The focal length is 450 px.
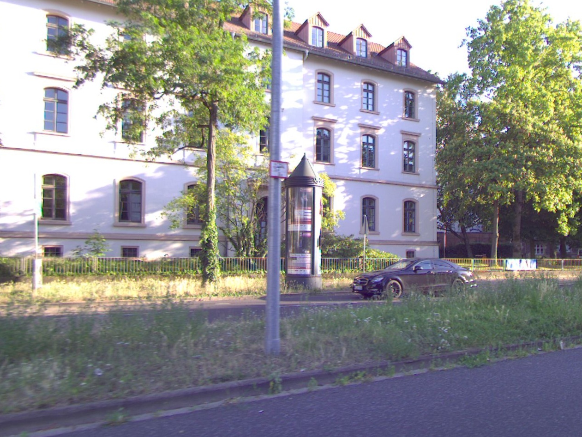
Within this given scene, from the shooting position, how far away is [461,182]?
89.5ft

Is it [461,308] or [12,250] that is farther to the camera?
[12,250]

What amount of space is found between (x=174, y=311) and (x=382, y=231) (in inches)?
1033

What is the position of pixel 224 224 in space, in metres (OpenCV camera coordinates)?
(-3.44, 0.30, 24.43)

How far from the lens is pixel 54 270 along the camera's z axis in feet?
64.4

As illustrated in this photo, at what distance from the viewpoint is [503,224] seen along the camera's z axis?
37550 millimetres

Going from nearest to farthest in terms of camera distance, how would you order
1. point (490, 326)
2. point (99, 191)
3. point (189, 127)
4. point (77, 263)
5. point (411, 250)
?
point (490, 326), point (189, 127), point (77, 263), point (99, 191), point (411, 250)

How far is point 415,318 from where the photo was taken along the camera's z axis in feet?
22.5

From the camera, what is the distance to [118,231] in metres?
24.6

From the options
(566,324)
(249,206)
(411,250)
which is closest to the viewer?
(566,324)

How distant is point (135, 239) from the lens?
24.9 metres

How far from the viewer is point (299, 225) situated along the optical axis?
727 inches

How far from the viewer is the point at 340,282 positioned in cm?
1885

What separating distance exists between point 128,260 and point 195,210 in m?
6.05

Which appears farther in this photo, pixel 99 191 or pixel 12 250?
pixel 99 191

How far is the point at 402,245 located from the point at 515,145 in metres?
9.83

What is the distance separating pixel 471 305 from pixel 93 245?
58.5 ft

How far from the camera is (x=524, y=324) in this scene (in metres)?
6.71

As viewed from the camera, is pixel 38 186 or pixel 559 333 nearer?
pixel 559 333

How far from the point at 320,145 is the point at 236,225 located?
1025cm

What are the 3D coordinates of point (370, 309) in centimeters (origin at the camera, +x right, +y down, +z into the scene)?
(133, 145, 742)

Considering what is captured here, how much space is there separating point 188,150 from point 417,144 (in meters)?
16.3

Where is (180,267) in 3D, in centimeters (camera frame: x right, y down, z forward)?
(-500, 217, 2121)
